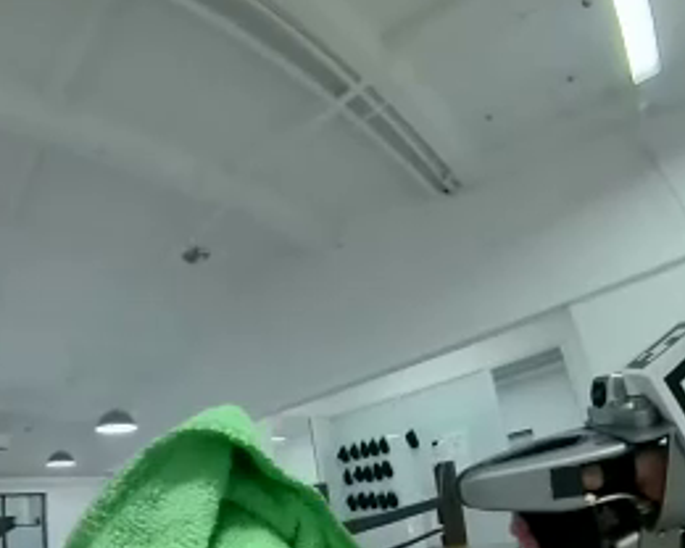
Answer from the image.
Input: Estimate the real-world distance between the spot at pixel 333,356 and the spot at pixel 306,393. (Unit: feet)
Output: 1.6 feet
Input: Estimate the real-world distance between the spot at pixel 185,59 and the spot at pixel 472,322. (Unit: feet)
Output: 9.2 feet
Input: Estimate the real-world distance between the spot at pixel 109,59 and the spot at pixel 449,509. (Unit: feet)
Output: 12.8 feet
Input: The spot at pixel 185,59 — depth in feet?
Output: 7.9 feet
Input: The spot at pixel 109,59 — depth in feet?
Output: 7.2 feet
Input: please estimate depth for the spot at pixel 333,356
(Unit: feet)
Output: 13.0 feet
